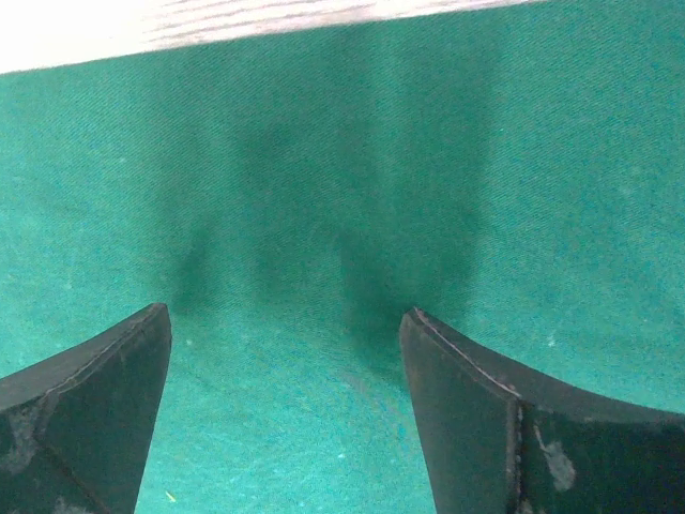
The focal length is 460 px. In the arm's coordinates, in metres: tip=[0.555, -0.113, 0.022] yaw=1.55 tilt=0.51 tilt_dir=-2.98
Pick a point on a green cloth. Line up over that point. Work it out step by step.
Green cloth: at (480, 166)
Going straight down, the gripper lands at: (284, 316)
Gap right in the picture: about 0.054 m
Gap up in the picture: about 0.050 m
Picture right, in the arm's axes = (cos(yaw), sin(yaw)) = (cos(1.55), sin(1.55)) = (0.021, 1.000)
Picture up, in the arm's axes = (-sin(yaw), cos(yaw)) = (-1.000, 0.021)
Move = gap right * picture right + gap up * picture up = 0.054 * (0.021, 1.000) + 0.050 * (-1.000, 0.021) = (-0.049, 0.055) m
Target = tip + move = (0.555, -0.113) + (-0.049, 0.055) = (0.506, -0.058) m
Distance to move = sqrt((-0.049)^2 + 0.055^2) = 0.074 m
Lined up to begin with (within 0.02 m)? 0.074 >= 0.02, so no
